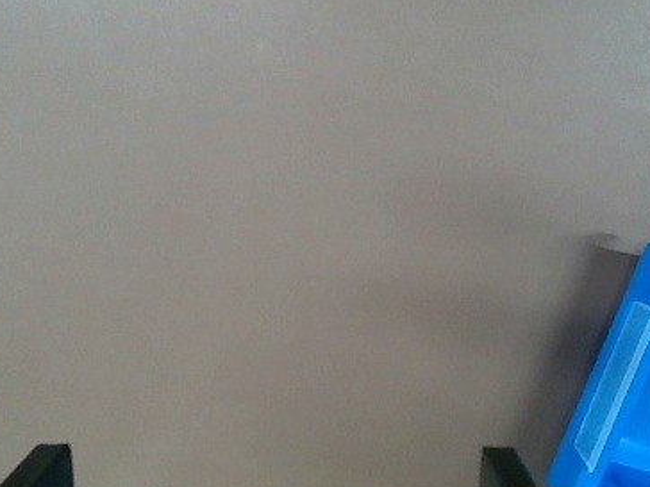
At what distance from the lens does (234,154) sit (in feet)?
2.007

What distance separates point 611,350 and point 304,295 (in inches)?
11.03

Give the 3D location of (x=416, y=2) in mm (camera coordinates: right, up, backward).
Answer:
(77, 202, -575)

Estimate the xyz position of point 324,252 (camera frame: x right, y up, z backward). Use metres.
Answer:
(-0.001, -0.008, -0.633)

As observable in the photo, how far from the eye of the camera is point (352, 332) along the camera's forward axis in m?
0.652

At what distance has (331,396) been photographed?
2.195 ft

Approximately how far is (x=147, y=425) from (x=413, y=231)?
0.323 m

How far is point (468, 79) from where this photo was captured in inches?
23.23

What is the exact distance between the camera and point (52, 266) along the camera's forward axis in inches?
25.33

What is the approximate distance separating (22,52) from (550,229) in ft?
1.611

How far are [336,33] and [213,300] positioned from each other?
26.6 cm

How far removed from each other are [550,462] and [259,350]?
0.306 m

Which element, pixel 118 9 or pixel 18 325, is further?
pixel 18 325

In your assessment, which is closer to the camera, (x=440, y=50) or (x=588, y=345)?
(x=440, y=50)

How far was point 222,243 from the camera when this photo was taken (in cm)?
63.3

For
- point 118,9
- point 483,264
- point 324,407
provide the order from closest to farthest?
point 118,9, point 483,264, point 324,407

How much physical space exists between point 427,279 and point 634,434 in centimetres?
25.4

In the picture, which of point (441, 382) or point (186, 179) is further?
point (441, 382)

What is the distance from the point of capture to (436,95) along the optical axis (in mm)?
594

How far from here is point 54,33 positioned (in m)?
0.589

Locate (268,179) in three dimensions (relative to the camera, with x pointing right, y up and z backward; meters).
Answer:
(-0.050, 0.057, -0.617)

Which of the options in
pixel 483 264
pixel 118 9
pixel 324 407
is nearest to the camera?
pixel 118 9

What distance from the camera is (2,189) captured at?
626mm
